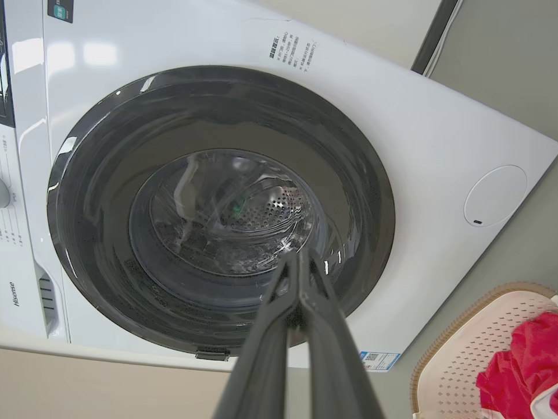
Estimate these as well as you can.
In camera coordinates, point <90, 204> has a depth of 365 millimeters.
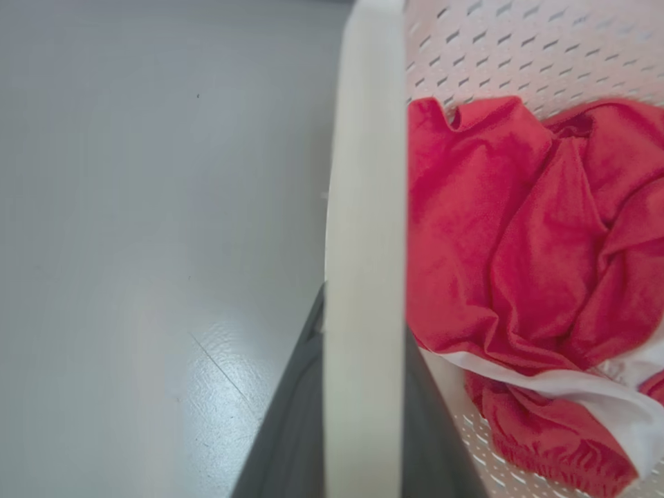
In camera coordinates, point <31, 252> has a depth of 205 millimeters.
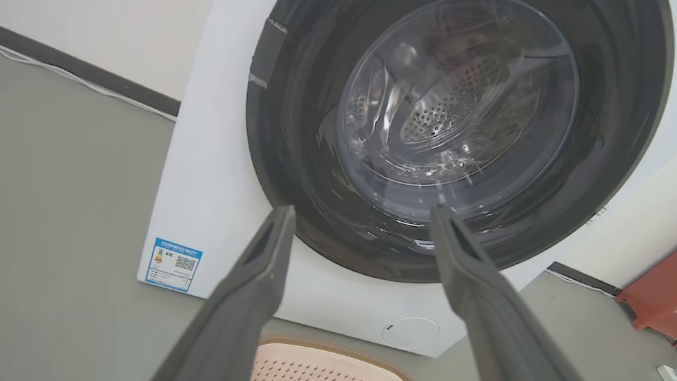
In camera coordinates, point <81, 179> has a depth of 643 millimeters.
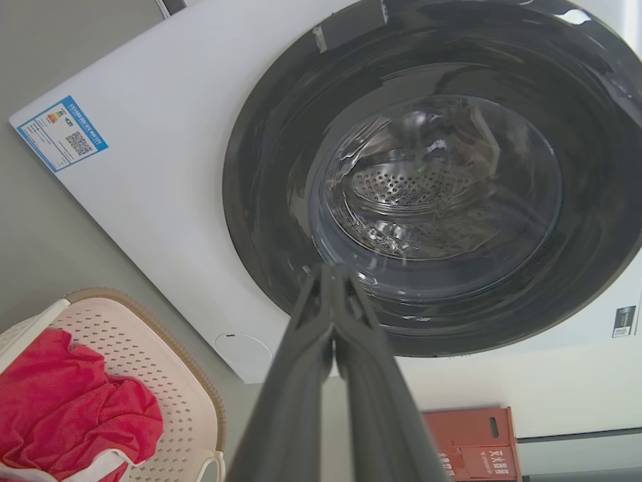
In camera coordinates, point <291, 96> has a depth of 326 millimeters.
